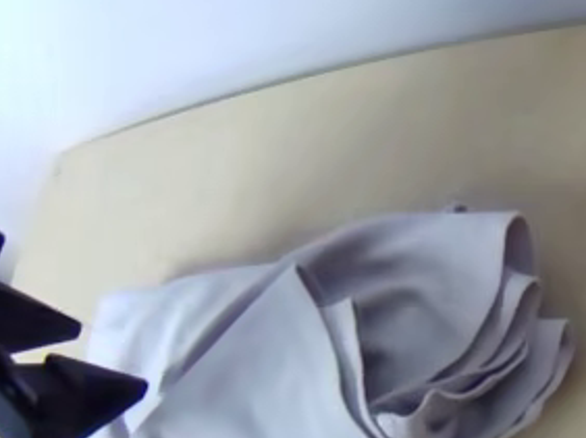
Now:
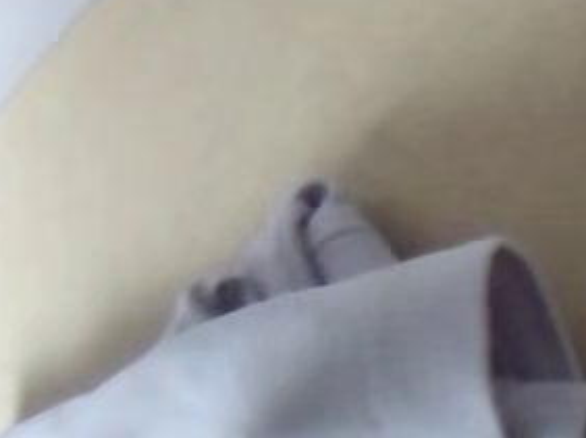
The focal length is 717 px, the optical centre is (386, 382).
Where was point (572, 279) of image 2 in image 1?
[559, 266]
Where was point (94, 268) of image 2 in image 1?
[294, 210]
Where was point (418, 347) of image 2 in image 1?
[506, 252]
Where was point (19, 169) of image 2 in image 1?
[243, 137]
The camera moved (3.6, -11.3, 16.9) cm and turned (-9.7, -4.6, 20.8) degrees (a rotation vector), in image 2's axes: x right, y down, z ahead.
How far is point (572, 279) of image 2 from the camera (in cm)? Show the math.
Match in image 1: (559, 266)
Lens distortion: small
Without the rotation = (559, 266) rotated by (9.7, 4.6, -20.8) degrees = (551, 65)
Shift in y = 65 - 279 = -214 px
Pixels from centre = 65 - 382 = -317 px
Depth = (focal length × move down - pixels from centre × move ahead) / shift = (717 × (-11.3) - (-317) × 16.9) / (-214) = (-8102.1 - (-5357.3)) / (-214) = -2744.8 / (-214) = 12.8 cm
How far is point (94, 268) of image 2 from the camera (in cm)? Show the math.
Match in image 1: (294, 210)
Lens distortion: too large to triangulate
Depth ≈ 24.3 cm
